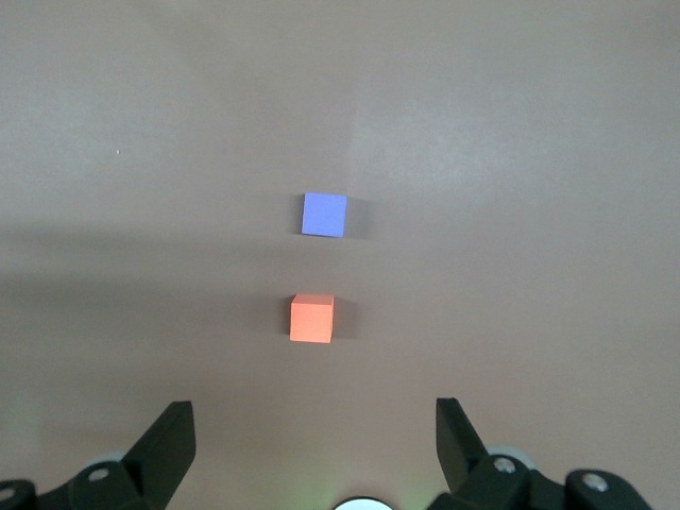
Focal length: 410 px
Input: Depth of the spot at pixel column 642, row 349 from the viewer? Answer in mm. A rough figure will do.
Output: 677 mm
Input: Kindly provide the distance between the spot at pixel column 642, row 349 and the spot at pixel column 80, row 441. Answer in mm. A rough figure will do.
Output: 991 mm
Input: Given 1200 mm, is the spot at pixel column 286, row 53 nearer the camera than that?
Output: yes
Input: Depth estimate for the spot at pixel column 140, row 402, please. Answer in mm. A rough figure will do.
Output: 720 mm
